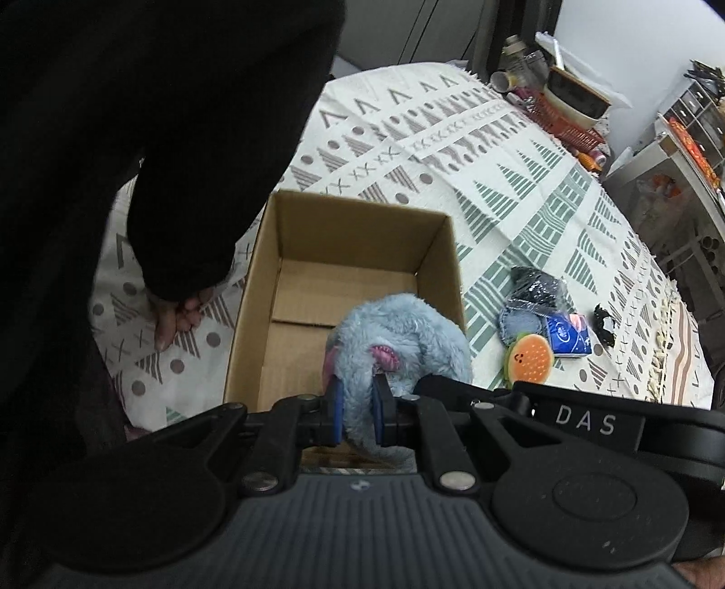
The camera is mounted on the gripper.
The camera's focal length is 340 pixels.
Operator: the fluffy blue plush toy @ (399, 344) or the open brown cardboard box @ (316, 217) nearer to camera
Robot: The fluffy blue plush toy.
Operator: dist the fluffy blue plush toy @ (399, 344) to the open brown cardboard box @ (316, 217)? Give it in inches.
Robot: 6.8 inches.
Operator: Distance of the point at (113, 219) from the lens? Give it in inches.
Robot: 11.9 inches.
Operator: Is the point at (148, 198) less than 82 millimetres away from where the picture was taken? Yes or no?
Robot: No.
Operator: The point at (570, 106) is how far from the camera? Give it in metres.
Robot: 0.528 metres.
